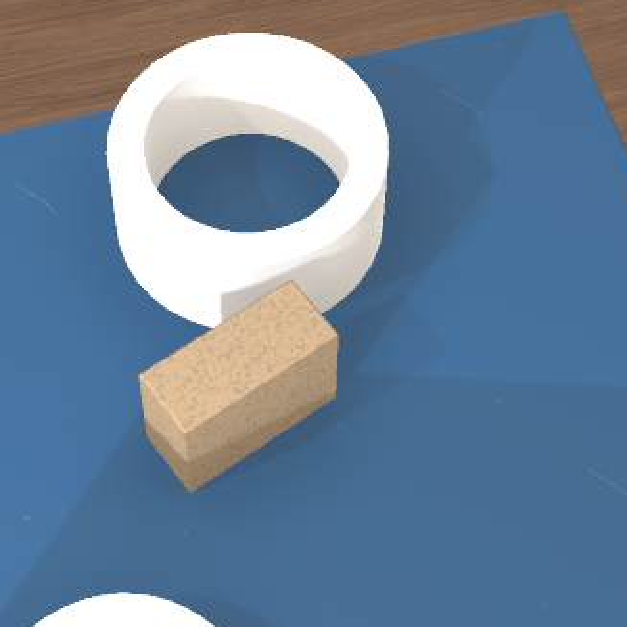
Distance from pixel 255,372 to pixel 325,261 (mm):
57
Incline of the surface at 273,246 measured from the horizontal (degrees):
0
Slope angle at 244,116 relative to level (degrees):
90
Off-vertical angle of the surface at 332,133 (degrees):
0
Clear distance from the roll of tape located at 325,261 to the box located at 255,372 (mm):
7
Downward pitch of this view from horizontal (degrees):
60
